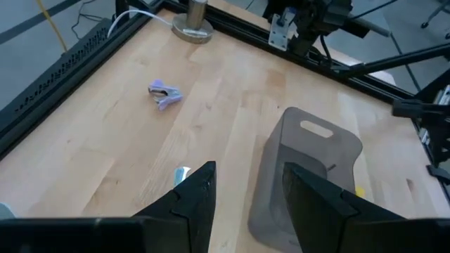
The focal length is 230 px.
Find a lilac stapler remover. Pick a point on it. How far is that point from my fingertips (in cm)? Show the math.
Where the fingertips would meet: at (248, 168), depth ≈ 11.0 cm
Lilac stapler remover: at (167, 95), depth ≈ 38.4 cm
Forward = object depth − fingertip depth = 38.4 − 11.0 = 27.4 cm
Right of the fingertips ≈ -11.0 cm
Down from the fingertips ≈ -7.6 cm
Straight-line distance = √(forward² + right² + down²) = √(27.4² + (-11.0)² + (-7.6)²) = 30.5 cm
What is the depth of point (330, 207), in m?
0.065
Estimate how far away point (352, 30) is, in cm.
82.6
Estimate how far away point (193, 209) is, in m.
0.063
